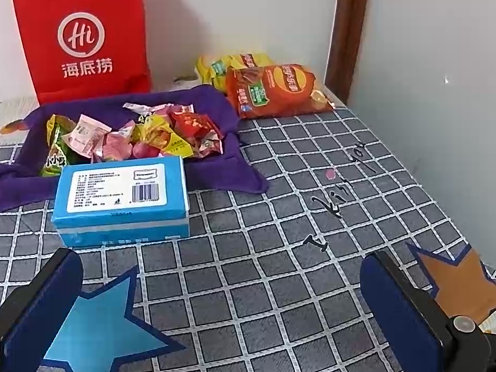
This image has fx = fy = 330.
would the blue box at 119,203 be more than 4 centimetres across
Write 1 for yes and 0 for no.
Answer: 1
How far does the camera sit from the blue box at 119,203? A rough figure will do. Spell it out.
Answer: Thirty-four centimetres.
